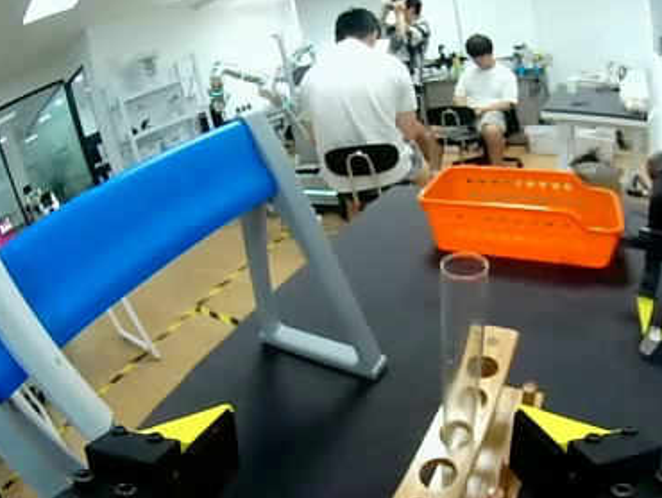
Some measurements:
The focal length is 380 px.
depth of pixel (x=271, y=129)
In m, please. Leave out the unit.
0.30
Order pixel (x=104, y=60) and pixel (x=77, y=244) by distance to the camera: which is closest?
pixel (x=77, y=244)
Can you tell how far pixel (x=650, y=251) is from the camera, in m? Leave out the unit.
0.30
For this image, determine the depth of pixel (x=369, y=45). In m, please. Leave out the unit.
1.55
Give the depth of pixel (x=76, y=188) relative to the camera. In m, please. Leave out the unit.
4.72
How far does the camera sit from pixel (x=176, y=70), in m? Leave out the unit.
4.13
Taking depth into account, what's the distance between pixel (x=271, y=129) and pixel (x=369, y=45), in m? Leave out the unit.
1.51
